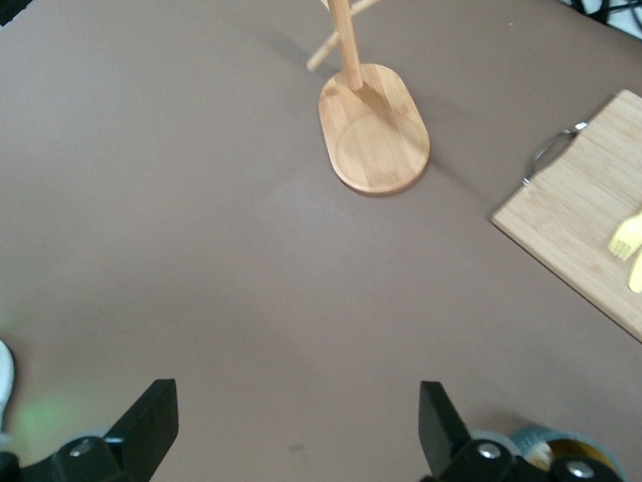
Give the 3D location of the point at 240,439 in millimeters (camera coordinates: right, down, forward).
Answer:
(-98, 240, 492)

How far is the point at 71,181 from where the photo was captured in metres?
0.691

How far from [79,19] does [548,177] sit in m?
0.910

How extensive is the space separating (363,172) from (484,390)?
0.308m

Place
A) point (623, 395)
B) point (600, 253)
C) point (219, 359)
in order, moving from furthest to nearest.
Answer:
point (219, 359)
point (600, 253)
point (623, 395)

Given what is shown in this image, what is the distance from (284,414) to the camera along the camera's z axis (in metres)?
0.490

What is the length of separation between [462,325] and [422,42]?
42.5 cm

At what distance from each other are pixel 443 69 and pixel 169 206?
45.6 centimetres

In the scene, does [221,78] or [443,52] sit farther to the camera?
[221,78]

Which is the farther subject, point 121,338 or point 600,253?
point 121,338

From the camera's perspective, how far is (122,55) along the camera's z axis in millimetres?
765

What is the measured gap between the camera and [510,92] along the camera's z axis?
0.564m

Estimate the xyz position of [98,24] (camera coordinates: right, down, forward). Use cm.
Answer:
(-43.8, -42.4, 81.2)

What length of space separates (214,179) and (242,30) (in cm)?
29.0

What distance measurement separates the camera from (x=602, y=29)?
56.5 centimetres

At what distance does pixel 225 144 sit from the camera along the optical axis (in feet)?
2.111

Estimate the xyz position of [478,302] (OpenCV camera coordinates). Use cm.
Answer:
(18.6, 7.2, 48.3)

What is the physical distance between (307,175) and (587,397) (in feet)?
1.414

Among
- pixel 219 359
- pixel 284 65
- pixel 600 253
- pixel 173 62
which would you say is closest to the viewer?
pixel 600 253

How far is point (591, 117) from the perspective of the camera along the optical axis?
0.526m

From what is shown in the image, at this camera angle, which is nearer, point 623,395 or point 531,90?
point 623,395

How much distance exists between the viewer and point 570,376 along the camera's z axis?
0.436 metres

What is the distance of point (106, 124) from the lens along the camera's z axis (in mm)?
716
